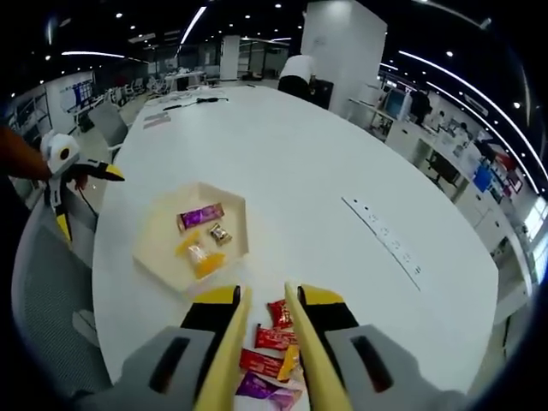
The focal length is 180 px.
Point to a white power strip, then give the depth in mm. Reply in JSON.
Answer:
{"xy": [381, 240], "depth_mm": 336}

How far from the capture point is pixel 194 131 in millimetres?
606

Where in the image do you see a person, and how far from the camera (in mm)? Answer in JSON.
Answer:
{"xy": [300, 73], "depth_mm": 1575}

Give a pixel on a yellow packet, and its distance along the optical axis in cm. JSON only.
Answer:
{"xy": [199, 255], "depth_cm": 24.4}

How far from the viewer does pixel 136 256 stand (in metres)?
0.246

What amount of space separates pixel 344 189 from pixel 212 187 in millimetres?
322

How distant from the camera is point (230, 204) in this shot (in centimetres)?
33.6

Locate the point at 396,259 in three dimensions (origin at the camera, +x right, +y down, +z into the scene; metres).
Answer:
(0.265, 0.107, 0.303)

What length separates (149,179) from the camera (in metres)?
0.391

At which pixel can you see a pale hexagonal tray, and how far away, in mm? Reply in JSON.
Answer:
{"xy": [150, 257], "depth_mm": 248}

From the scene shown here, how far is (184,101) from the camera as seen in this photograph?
0.962 metres

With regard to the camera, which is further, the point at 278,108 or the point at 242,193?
the point at 278,108

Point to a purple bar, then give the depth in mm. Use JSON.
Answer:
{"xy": [201, 216], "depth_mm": 304}

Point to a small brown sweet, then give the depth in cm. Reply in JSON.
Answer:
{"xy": [220, 232], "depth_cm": 29.7}

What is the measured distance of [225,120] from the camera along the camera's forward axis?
0.703 meters

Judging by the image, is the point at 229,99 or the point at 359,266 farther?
the point at 229,99

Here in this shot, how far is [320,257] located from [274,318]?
0.435ft

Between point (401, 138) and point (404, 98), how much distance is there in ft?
1.644

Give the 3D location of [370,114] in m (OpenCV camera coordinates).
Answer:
(1.734, -1.645, 2.509)

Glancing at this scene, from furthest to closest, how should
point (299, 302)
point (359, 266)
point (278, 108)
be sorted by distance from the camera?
point (278, 108)
point (359, 266)
point (299, 302)

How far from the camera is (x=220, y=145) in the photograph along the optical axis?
537mm

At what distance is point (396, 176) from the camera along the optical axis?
55.0 cm

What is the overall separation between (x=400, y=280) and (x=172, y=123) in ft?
3.172
